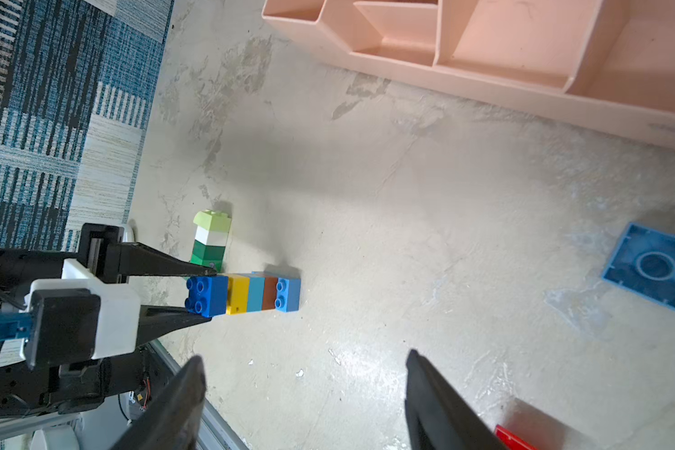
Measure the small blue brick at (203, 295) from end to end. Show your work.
Actual size ≈ 3.2 cm
Edges: (189, 294), (226, 297)
Size in pixels = √((226 - 189)² + (297 - 294)²) = 37 px
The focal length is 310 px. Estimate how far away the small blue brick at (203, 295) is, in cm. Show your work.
Depth = focal length · actual size / size in pixels = 310 · 3.2 / 37 = 26.8 cm
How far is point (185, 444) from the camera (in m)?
0.08
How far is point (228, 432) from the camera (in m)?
0.38
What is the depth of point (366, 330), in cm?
27.5
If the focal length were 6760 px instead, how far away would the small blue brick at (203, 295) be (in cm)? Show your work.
Depth = focal length · actual size / size in pixels = 6760 · 3.2 / 37 = 584.6 cm
